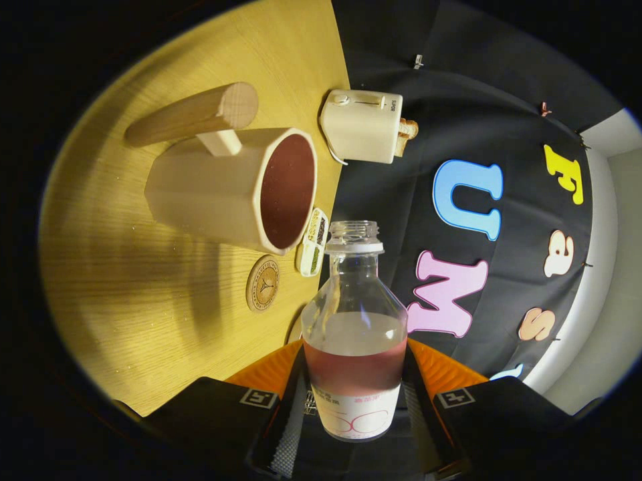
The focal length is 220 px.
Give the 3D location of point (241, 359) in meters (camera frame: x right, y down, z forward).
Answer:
(-0.111, 0.170, 0.230)

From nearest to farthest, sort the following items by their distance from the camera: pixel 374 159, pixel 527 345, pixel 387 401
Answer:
1. pixel 387 401
2. pixel 374 159
3. pixel 527 345

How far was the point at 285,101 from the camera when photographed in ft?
0.829

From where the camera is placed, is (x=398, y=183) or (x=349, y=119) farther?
(x=398, y=183)

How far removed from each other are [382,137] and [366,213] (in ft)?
1.196

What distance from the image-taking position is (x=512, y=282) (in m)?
0.601

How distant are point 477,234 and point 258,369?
799mm

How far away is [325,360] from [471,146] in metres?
0.910

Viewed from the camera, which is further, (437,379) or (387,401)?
(387,401)

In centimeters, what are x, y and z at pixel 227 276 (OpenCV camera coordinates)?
(-9.7, 4.0, 20.8)

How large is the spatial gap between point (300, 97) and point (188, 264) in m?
0.325

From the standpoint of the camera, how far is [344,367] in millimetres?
90

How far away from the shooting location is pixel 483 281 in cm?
62.9

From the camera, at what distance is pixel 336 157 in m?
0.527

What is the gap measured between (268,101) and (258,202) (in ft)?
0.741

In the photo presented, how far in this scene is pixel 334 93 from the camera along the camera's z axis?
1.151 ft

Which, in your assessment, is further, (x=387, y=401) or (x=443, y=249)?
(x=443, y=249)

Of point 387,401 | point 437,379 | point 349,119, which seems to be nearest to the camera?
point 437,379

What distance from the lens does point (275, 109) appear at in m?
0.239

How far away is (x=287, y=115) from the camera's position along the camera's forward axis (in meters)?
0.273

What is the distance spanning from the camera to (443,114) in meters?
0.637

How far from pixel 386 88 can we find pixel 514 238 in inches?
34.74

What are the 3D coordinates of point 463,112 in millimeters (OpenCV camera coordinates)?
(549, -634, 616)
